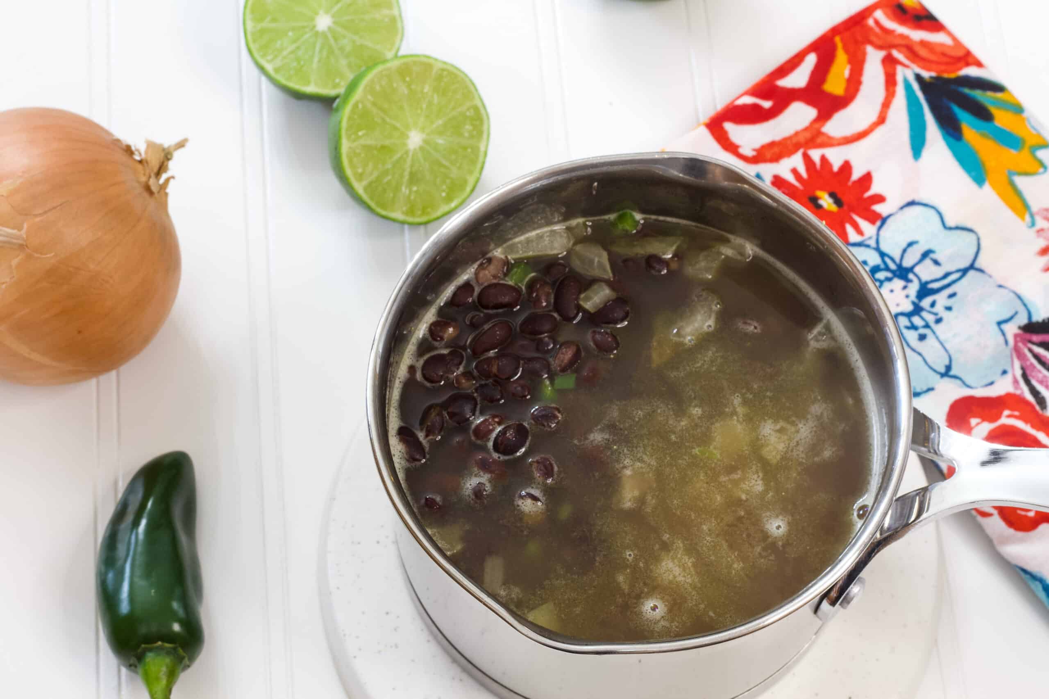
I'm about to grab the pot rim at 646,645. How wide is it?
0.160 metres.
